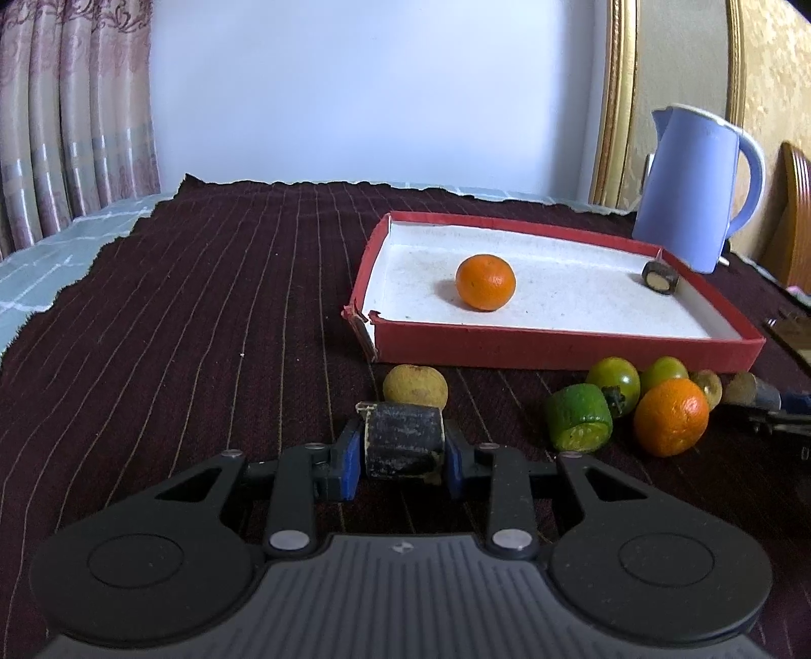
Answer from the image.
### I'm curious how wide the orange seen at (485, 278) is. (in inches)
1.7 inches, roughly.

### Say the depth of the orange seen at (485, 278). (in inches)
10.1 inches, roughly.

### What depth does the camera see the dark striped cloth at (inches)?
Estimated at 9.0 inches.

